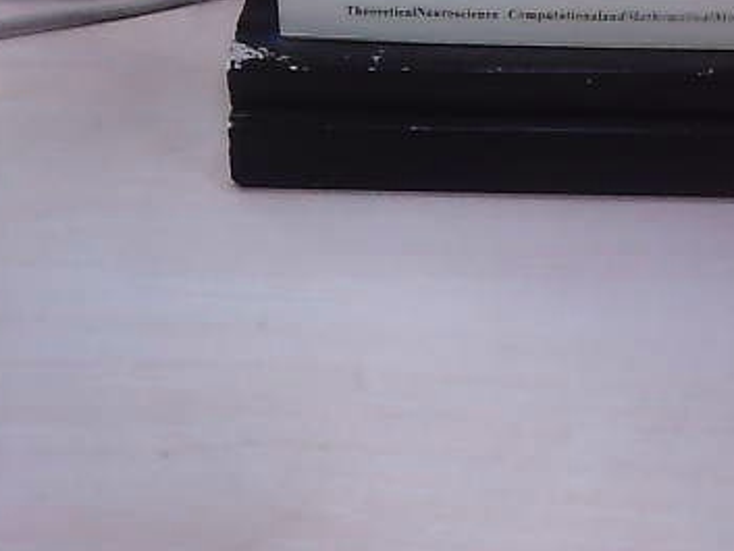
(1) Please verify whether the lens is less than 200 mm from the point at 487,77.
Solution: No.
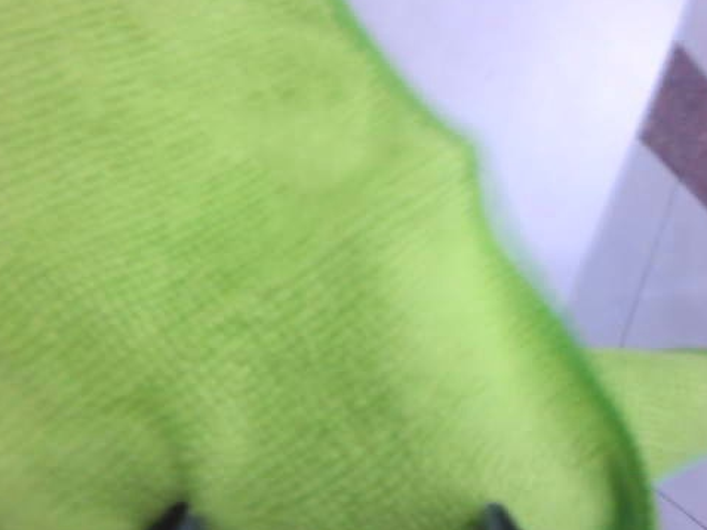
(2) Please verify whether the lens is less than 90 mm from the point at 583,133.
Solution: No.
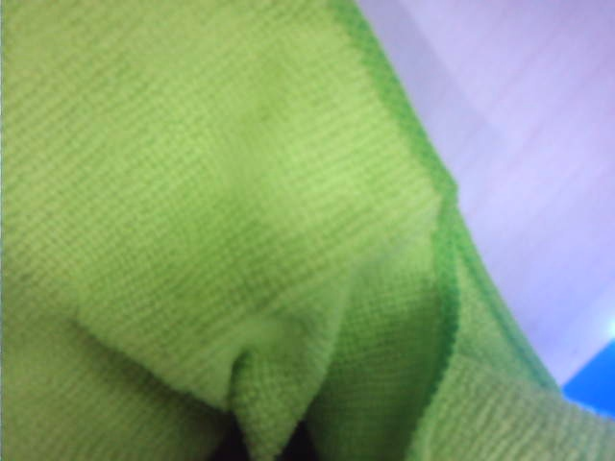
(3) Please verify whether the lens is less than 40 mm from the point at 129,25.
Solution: No.
